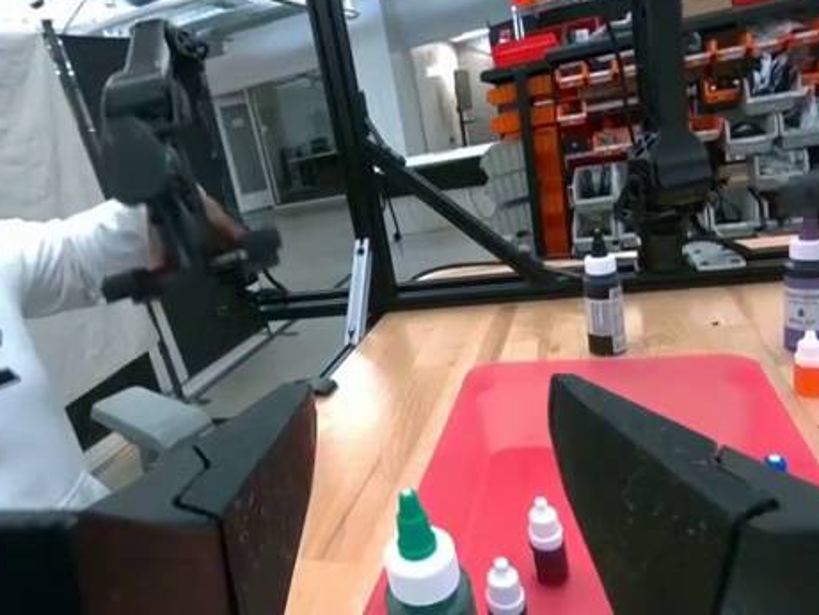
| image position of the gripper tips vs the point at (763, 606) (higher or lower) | higher |
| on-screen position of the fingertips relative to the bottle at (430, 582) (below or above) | above |
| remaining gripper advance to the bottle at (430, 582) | 7.7 cm |
